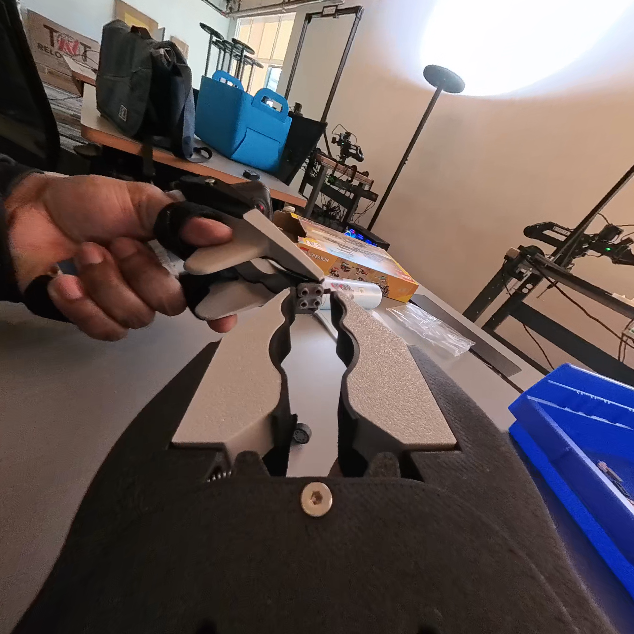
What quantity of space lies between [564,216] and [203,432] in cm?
286.4

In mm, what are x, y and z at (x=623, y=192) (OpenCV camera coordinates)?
(2056, -837, 1786)

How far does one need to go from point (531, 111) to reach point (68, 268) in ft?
10.50

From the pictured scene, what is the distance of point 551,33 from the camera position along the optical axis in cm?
204.2

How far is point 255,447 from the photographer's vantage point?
0.224 ft

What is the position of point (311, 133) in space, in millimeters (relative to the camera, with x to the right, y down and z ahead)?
(-28, -905, 1310)

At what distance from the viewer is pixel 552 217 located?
2084mm

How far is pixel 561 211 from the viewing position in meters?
2.05

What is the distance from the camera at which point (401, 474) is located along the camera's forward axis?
6.5 cm

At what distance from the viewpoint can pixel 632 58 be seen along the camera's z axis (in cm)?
174.7

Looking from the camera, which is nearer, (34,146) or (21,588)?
(21,588)

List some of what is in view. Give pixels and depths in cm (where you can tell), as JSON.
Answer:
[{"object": "small dark grey brick", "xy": [309, 297], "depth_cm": 15.5}, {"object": "clear bag", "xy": [429, 329]}]

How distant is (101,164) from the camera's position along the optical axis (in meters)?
0.88

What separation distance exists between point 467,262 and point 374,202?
1.20 meters

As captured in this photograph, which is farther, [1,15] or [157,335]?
[1,15]

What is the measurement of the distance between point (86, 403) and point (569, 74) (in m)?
3.29

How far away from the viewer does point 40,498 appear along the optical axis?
4.85 inches
